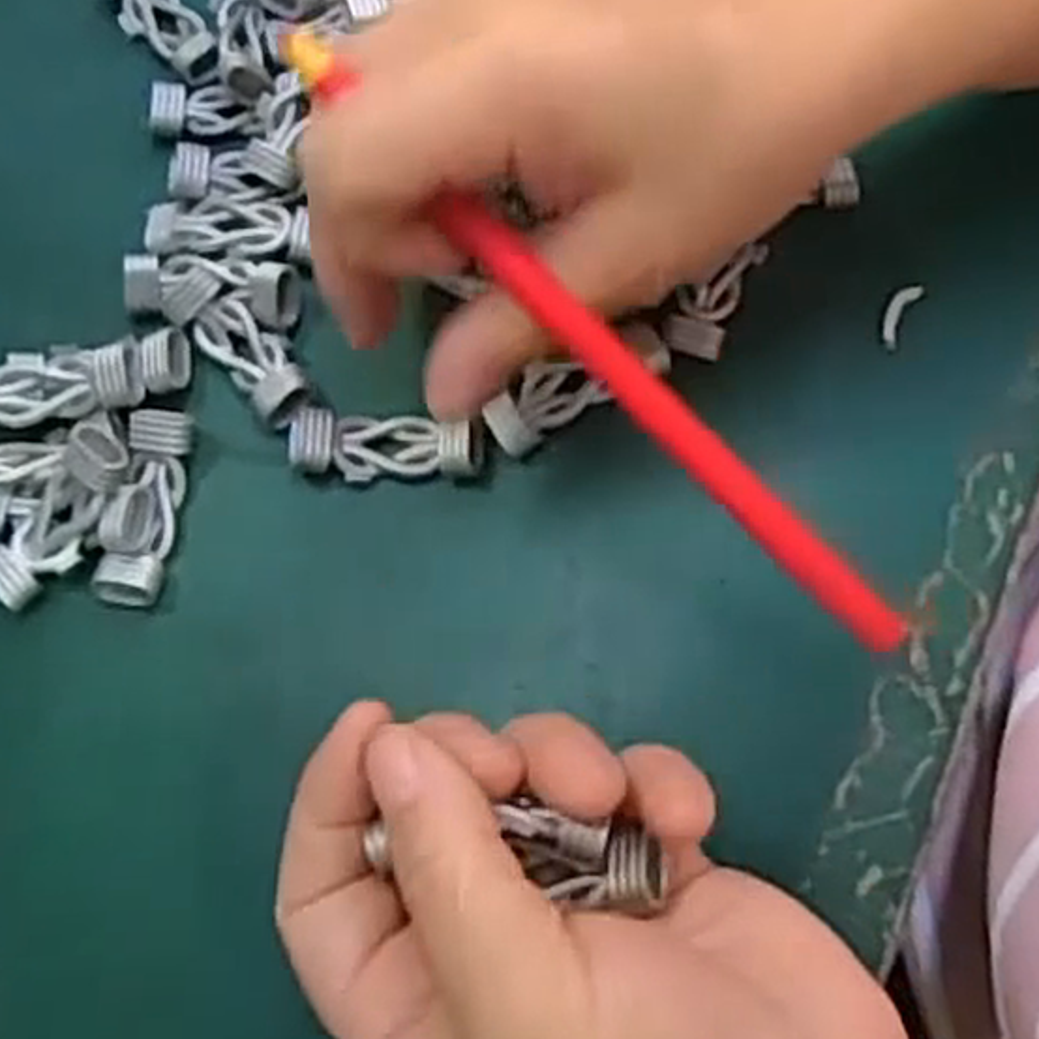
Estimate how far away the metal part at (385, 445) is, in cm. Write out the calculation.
Edges: (286, 440), (484, 460)
Physical size across the line of sight ≈ 4.7 cm
Size in pixels = sqrt((484 - 286)^2 + (460 - 440)^2) = 199 px
Focal length ≈ 1400 px
Depth = focal length * physical size / size in pixels = 1400 * 4.7 / 199 = 33.1 cm
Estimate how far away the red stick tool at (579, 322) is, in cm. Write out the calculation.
Edges: (283, 38), (898, 653)
Physical size across the line of sight ≈ 17.3 cm
Size in pixels = sqrt((898 - 283)^2 + (653 - 38)^2) = 870 px
Depth = focal length * physical size / size in pixels = 1400 * 17.3 / 870 = 27.8 cm
